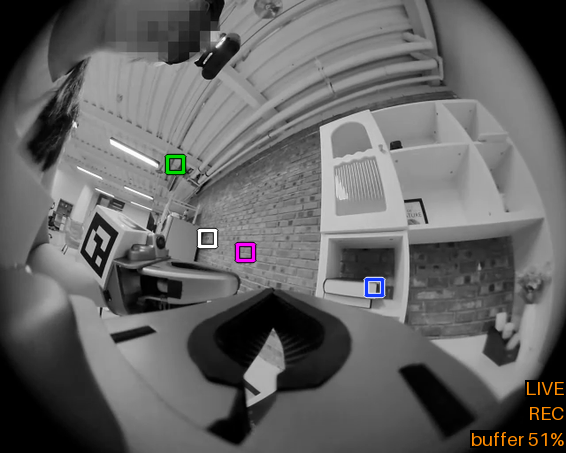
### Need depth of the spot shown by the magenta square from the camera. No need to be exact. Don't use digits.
one hundred twenty-four centimetres

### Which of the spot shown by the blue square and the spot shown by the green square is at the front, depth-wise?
the spot shown by the blue square

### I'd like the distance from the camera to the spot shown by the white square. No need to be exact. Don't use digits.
one hundred eighty-nine centimetres

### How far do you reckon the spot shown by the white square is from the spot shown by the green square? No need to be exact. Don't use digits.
two hundred eighteen centimetres

